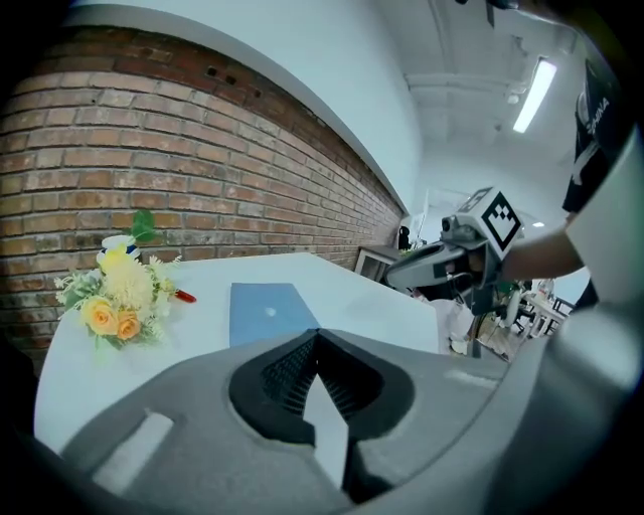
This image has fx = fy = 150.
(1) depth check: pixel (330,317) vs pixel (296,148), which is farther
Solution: pixel (296,148)
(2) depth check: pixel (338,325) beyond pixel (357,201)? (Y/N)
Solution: N
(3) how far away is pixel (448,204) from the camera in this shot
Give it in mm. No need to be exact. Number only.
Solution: 2472
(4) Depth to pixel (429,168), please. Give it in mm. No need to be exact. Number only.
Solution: 2425
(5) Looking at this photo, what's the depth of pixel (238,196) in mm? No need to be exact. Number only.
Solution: 523
